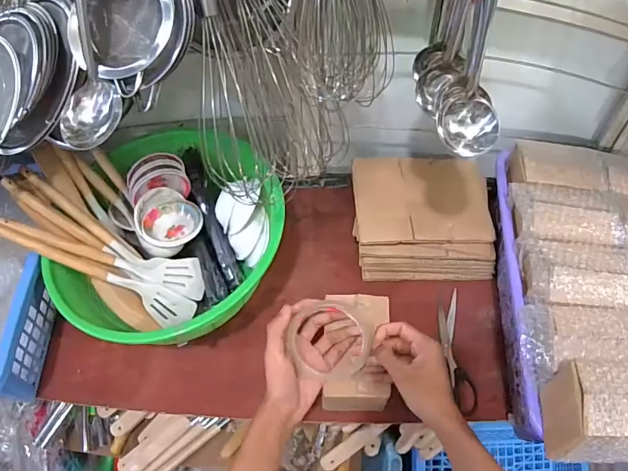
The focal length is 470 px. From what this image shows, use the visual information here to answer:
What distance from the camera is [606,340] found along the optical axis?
0.43m

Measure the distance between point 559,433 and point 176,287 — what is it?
1.687 ft

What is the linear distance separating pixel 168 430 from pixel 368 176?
2.188 ft

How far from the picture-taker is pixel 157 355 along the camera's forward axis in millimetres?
644

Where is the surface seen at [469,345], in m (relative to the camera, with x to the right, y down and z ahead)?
(0.226, 0.156, 0.635)

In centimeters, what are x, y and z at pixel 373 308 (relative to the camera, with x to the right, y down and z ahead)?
(7.5, 9.1, 57.4)

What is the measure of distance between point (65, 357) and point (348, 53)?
58.7cm

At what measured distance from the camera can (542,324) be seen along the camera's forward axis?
18.01 inches

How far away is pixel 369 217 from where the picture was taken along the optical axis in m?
0.68

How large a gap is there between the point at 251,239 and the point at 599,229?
475 millimetres

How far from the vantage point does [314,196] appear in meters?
0.81

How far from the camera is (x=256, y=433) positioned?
449mm

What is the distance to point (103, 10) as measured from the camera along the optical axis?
14.26 inches

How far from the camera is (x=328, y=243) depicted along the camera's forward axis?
0.76 metres

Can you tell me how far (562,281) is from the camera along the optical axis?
0.47 metres

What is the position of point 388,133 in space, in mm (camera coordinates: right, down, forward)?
(121, -170, 748)
